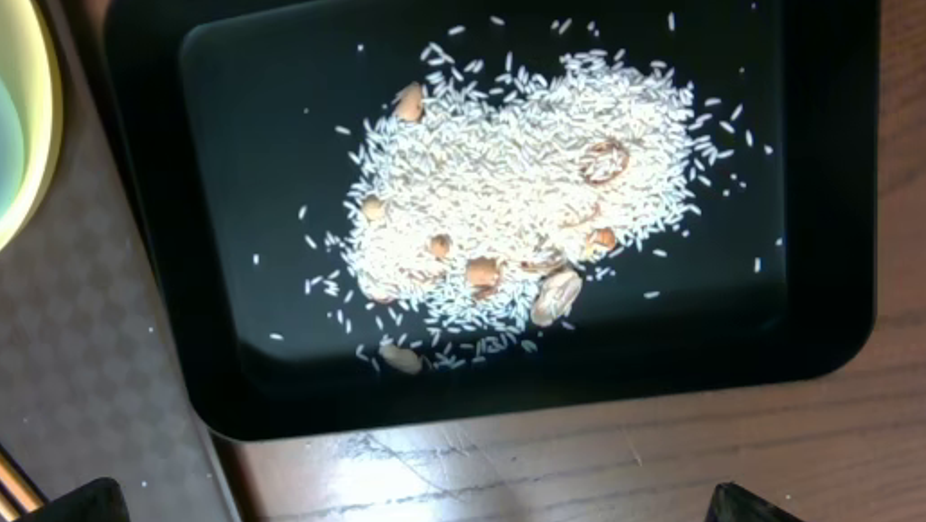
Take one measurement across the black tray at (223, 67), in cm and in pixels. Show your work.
Physical size ≈ 27.6 cm
Edge pixels: (141, 218), (874, 218)
Size in the image = 874 - 141 = 733 px
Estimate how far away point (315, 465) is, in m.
0.294
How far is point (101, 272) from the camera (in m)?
0.278
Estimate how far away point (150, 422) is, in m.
0.294
